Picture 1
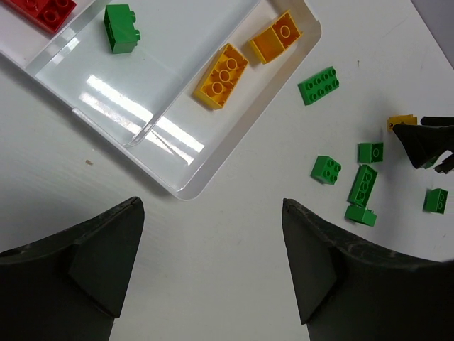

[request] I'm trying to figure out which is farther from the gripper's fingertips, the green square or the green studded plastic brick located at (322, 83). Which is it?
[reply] The green square.
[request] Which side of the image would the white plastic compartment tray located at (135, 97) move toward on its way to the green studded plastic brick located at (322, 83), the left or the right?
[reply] Right.
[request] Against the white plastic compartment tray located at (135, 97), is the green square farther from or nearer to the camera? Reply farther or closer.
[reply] Farther.
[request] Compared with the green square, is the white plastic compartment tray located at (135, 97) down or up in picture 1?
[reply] Up.
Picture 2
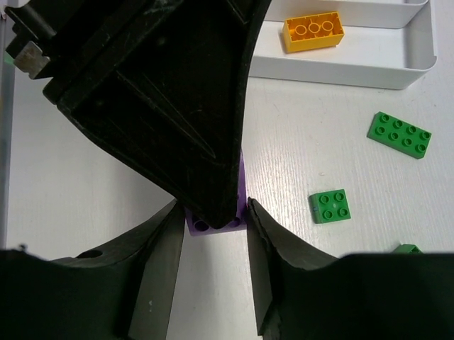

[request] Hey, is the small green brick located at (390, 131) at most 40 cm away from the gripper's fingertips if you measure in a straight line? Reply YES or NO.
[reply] YES.
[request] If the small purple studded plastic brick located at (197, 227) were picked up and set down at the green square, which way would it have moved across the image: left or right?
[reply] Right.
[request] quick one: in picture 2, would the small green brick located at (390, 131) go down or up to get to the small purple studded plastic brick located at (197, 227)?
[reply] Down.
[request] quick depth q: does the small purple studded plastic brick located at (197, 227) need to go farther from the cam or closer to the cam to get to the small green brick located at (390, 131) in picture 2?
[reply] Farther.
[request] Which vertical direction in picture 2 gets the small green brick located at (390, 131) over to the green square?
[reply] Down.
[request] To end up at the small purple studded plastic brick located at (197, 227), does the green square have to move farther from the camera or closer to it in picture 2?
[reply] Closer.
